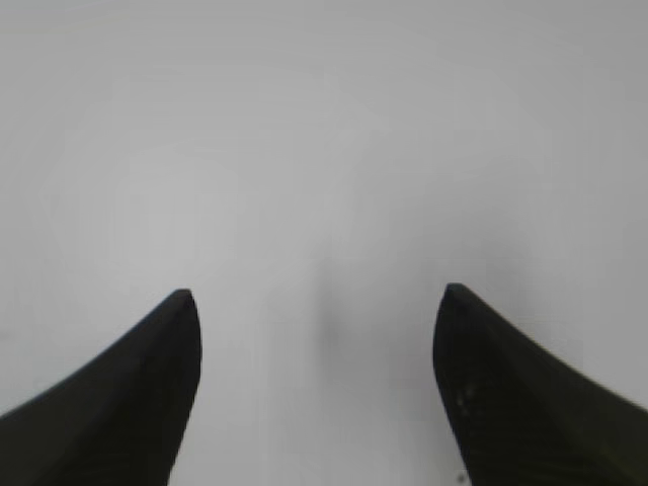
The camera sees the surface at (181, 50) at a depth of 233 mm.
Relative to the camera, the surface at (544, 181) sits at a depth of 248 mm.
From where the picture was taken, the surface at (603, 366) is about 246 mm away.
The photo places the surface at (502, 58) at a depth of 251 mm.
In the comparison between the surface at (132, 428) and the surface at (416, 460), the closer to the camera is the surface at (132, 428).
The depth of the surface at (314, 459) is 230 mm.
